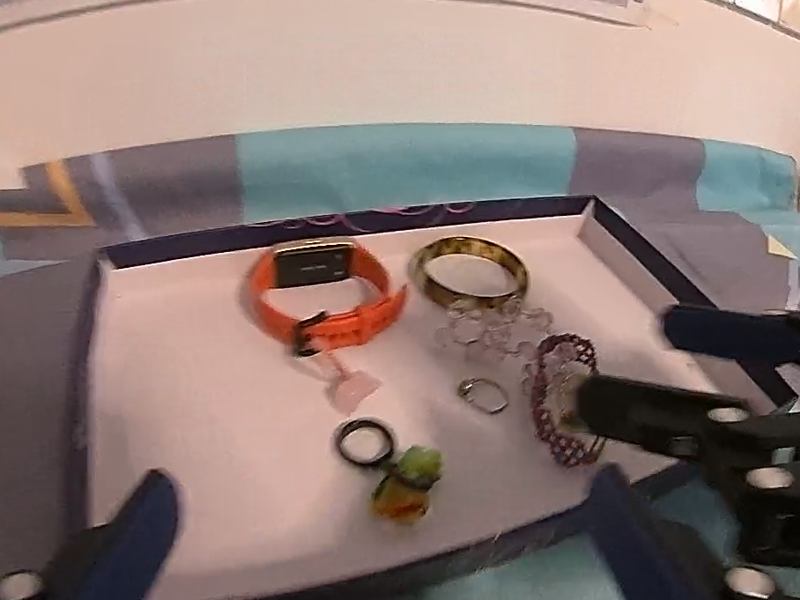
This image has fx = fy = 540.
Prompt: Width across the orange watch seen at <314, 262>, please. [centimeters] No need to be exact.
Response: 7 centimeters.

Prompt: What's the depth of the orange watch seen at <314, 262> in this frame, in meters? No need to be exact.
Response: 0.27 meters.

